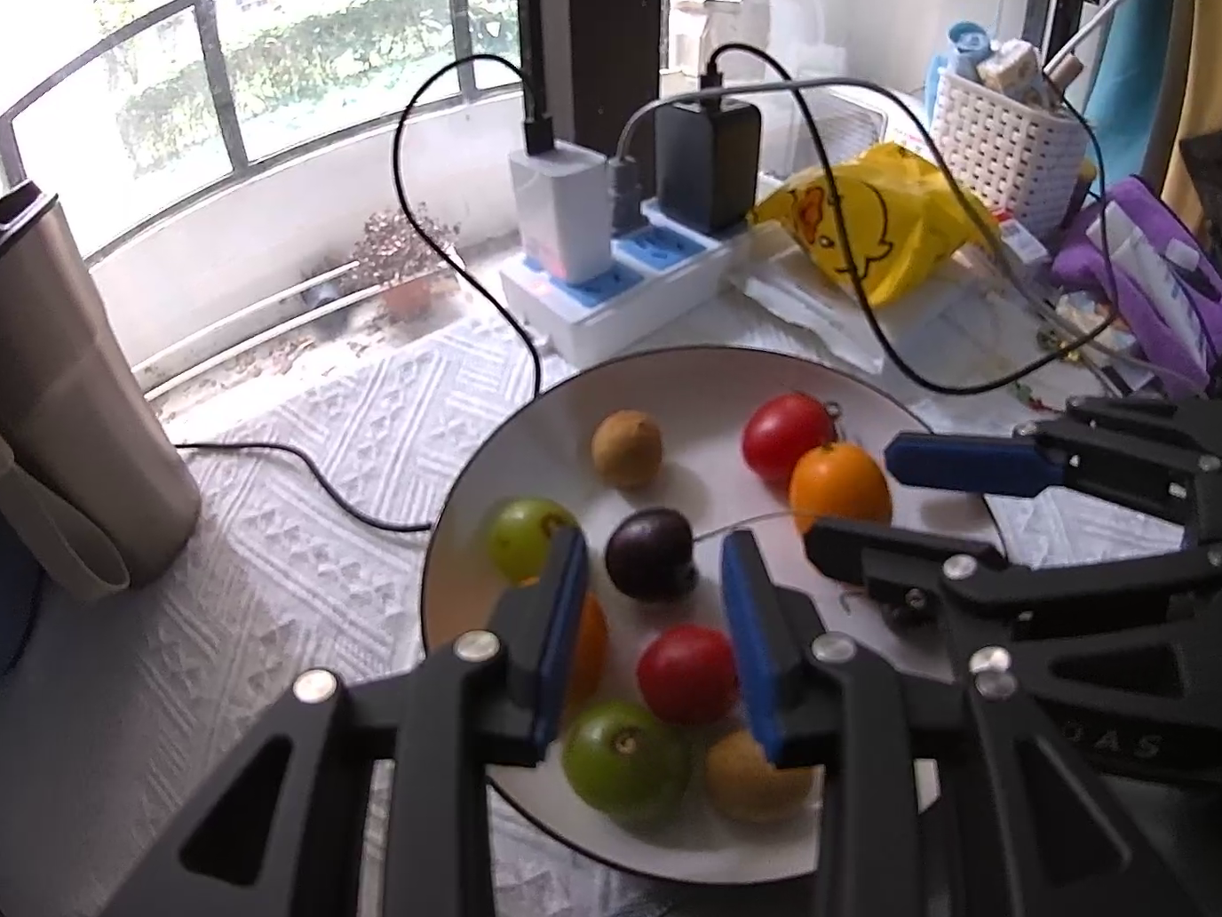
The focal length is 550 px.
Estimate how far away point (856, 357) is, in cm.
22.7
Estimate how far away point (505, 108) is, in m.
1.450
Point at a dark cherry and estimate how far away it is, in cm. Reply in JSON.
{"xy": [651, 553], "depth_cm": 14.6}
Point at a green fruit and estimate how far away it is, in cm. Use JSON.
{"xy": [624, 763], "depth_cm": 10.4}
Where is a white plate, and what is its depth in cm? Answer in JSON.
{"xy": [511, 459], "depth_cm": 17.4}
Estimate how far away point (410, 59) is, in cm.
128.2
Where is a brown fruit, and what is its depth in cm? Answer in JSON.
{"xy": [756, 779], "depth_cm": 10.5}
